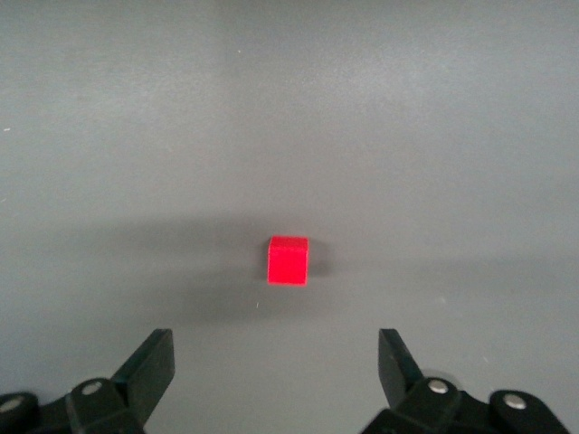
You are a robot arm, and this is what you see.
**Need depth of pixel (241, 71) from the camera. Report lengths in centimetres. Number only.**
30.9

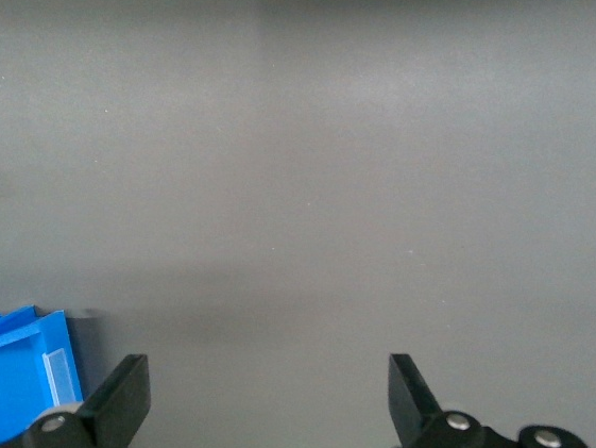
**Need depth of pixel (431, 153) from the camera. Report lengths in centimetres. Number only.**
54.3

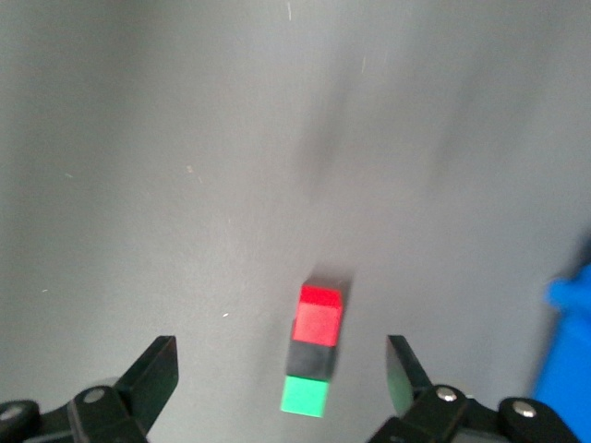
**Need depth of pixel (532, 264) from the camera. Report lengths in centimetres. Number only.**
30.1

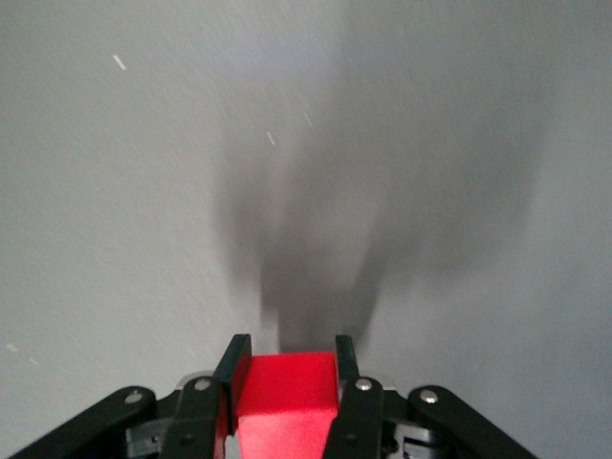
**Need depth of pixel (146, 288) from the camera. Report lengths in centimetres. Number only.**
17.4

